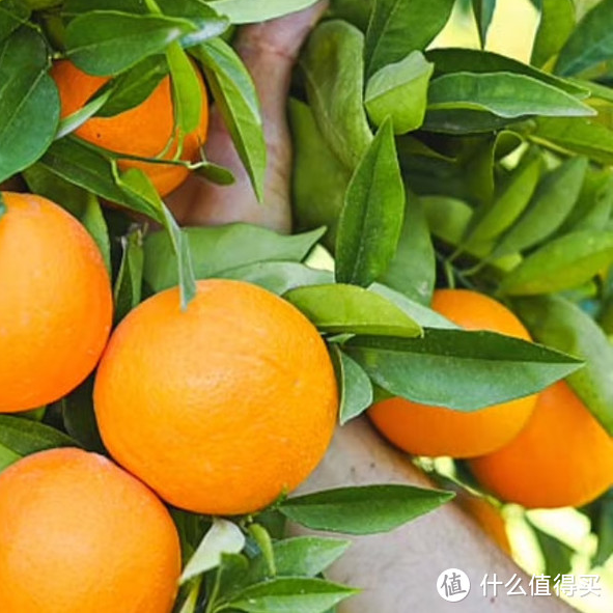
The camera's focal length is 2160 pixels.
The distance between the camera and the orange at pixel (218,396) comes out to 27.2 inches.
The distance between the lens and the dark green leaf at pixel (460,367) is 28.6 inches.
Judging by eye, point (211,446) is 27.2 inches from the camera.
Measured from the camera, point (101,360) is 28.7 inches away.
